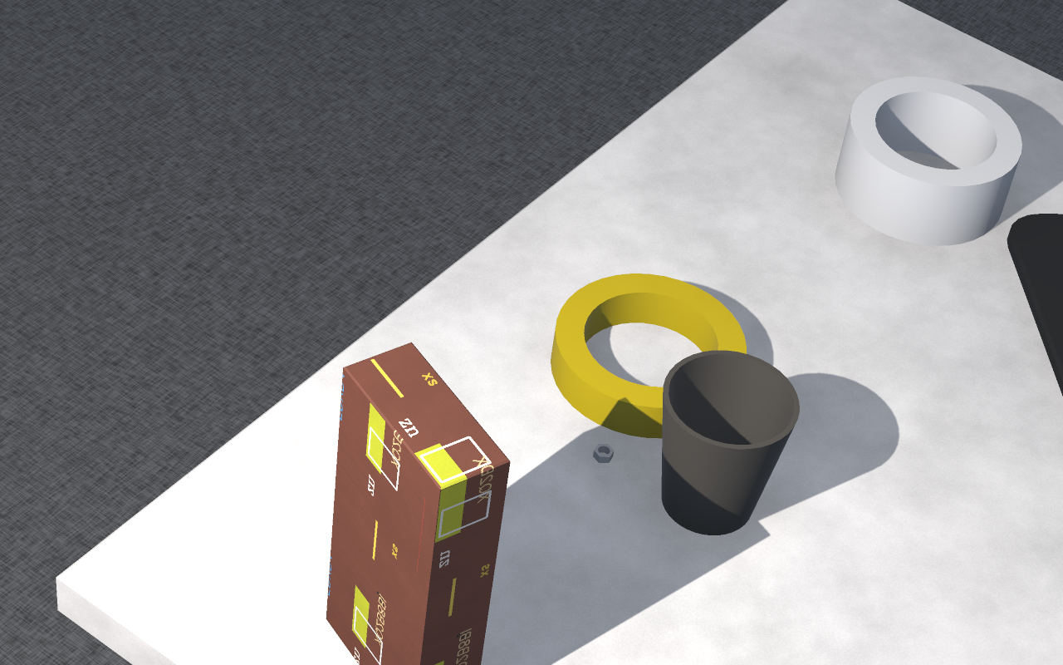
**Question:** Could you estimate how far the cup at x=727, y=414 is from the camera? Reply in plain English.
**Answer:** Looking through the camera, the cup at x=727, y=414 is about 1.21 metres away.

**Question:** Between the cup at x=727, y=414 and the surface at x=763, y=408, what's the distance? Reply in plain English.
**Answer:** The real-world distance between the cup at x=727, y=414 and the surface at x=763, y=408 is approximately 0.02 metres.

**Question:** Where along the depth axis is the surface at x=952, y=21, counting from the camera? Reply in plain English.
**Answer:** The camera is separated from the surface at x=952, y=21 by 3.05 metres.

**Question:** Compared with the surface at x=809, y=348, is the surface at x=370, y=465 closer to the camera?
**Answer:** yes

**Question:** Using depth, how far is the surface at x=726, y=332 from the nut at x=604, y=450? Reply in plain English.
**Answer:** Measured in 3D, the distance from the surface at x=726, y=332 to the nut at x=604, y=450 is 0.11 metres.

